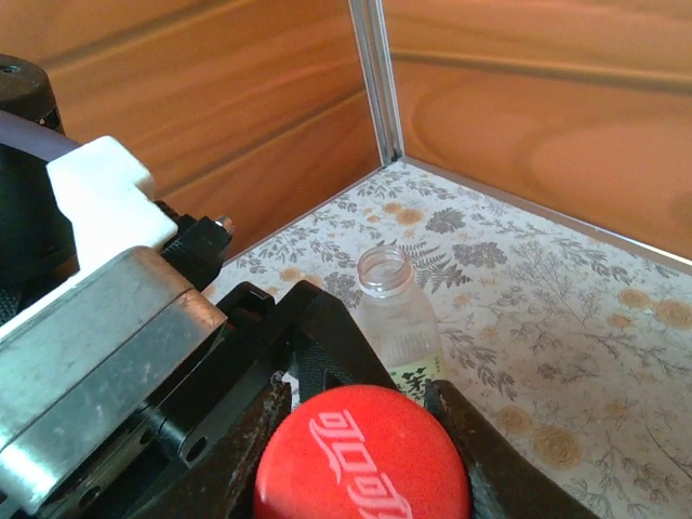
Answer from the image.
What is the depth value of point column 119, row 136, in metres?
I'd estimate 0.569 metres.
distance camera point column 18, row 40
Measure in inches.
Close to 18.4 inches.
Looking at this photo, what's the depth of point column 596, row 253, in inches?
I'd say 20.4 inches.
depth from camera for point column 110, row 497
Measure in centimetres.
Around 11.0 centimetres.
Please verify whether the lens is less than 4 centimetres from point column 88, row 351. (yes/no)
No.
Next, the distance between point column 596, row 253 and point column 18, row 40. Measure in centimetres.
About 71.8 centimetres apart.
